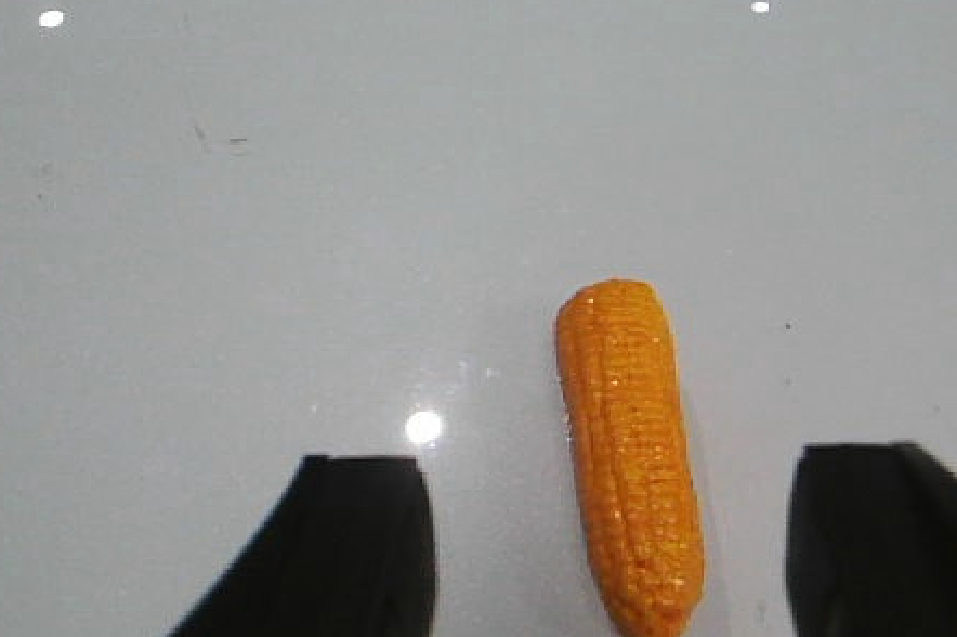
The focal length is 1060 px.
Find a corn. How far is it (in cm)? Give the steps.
Location: (615, 345)
Edges: (577, 476), (686, 460)
Span in the image = √((686 − 577)² + (476 − 460)²) = 110 px
True span ≈ 3.7 cm
Depth = focal length × true span / span in the image = 1060 × 3.7 / 110 = 35.7 cm
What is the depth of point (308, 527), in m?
0.097
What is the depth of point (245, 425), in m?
0.413
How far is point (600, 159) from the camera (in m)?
0.500
